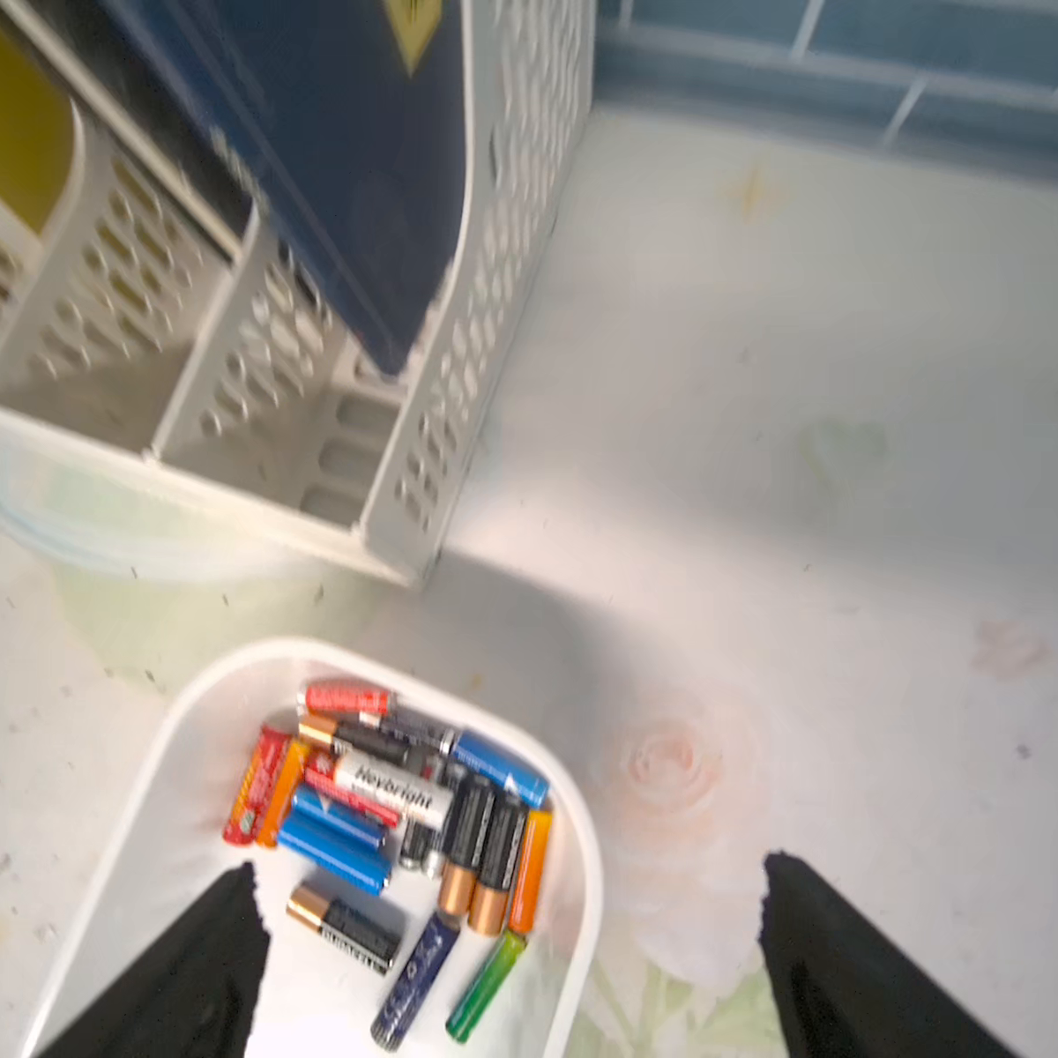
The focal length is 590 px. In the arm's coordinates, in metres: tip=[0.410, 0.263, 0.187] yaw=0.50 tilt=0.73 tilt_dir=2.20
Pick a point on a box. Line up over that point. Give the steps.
Box: at (189, 806)
Going straight down, the gripper lands at: (537, 777)
Error right in the picture ~ -0.142 m
Error up in the picture ~ -0.012 m
Picture right, in the arm's axes = (cos(yaw), sin(yaw)) = (cos(0.50), sin(0.50)) = (0.878, 0.479)
Picture up, in the arm's axes = (-sin(yaw), cos(yaw)) = (-0.479, 0.878)
Move = error right * picture right + error up * picture up = -0.142 * (0.878, 0.479) + (-0.012) * (-0.479, 0.878) = (-0.119, -0.079) m
New position = tip + move = (0.410, 0.263) + (-0.119, -0.079) = (0.291, 0.184) m
Length of the move = sqrt((-0.119)**2 + (-0.079)**2) = 0.143 m
Already lined up (within 0.02 m)? 0.143 >= 0.02, so no
